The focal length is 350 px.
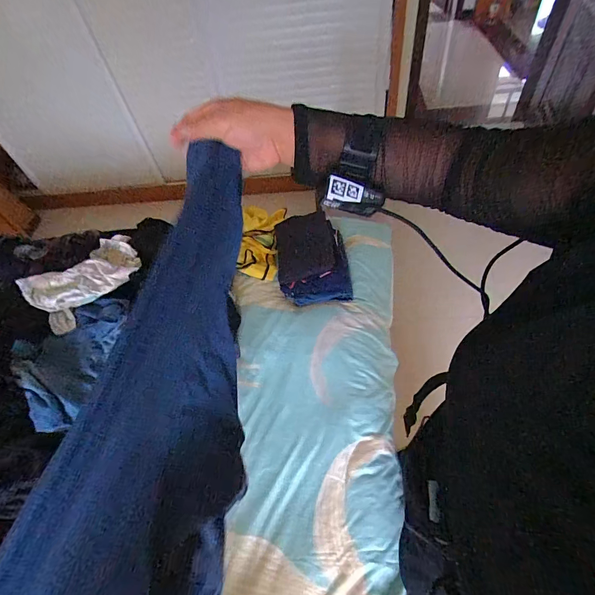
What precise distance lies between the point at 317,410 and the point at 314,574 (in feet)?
0.930

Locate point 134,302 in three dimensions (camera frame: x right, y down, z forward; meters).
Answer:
(-0.417, 0.012, 0.906)

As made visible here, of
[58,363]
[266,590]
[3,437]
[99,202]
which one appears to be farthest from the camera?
[99,202]

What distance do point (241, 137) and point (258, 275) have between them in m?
0.681

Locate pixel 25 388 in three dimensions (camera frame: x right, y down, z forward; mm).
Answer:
(-559, 187, 734)

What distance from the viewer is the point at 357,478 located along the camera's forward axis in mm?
691

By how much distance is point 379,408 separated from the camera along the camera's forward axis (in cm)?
78.0

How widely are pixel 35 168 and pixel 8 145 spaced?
0.165 metres

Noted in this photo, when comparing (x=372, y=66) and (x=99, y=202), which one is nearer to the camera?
(x=372, y=66)

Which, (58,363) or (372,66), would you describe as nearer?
(372,66)

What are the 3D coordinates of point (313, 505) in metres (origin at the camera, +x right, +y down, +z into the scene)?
(0.032, 0.400, 0.672)

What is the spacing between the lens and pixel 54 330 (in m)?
0.893

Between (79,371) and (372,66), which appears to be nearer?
(372,66)

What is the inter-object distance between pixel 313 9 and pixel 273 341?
0.700 meters

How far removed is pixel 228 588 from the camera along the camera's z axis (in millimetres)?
619

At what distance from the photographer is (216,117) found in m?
0.344

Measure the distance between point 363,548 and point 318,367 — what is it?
351 mm

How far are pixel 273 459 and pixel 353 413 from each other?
0.640 feet

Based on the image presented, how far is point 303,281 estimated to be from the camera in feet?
3.099

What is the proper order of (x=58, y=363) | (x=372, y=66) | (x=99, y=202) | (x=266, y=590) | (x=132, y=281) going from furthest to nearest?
(x=99, y=202)
(x=132, y=281)
(x=58, y=363)
(x=266, y=590)
(x=372, y=66)

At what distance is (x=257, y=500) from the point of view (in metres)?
0.688

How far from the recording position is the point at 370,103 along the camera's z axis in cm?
37.8

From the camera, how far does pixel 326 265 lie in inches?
37.57
